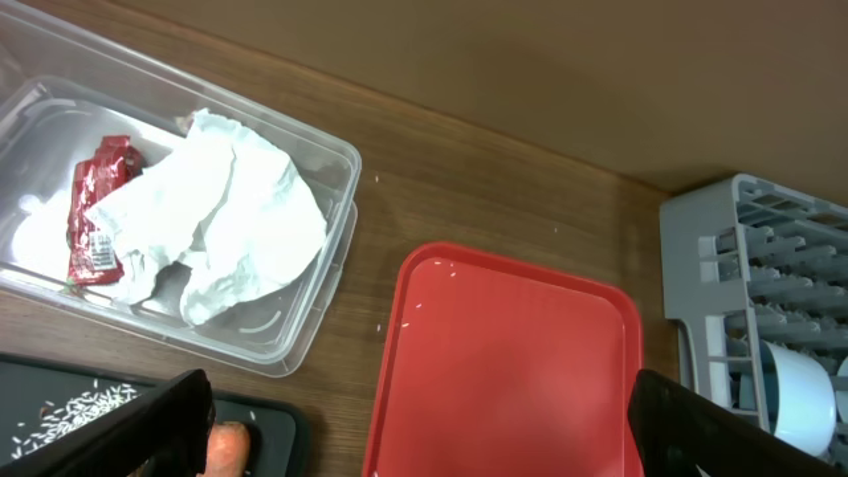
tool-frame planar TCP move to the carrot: left 0.150 m; down 0.217 m
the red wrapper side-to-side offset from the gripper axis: left 0.269 m
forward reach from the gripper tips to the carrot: 0.152 m
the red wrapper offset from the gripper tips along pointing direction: 0.279 m
